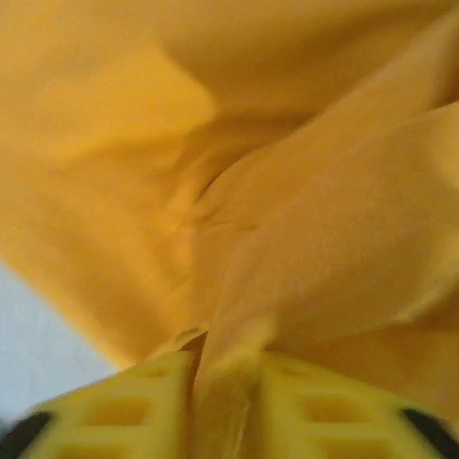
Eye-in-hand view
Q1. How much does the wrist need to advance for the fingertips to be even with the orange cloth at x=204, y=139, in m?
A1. Roughly 0.121 m ahead of the tips.

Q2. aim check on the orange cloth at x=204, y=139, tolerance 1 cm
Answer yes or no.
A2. No.

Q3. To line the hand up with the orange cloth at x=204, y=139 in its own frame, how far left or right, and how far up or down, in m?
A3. Shift 0.009 m to the left and 0.028 m up.

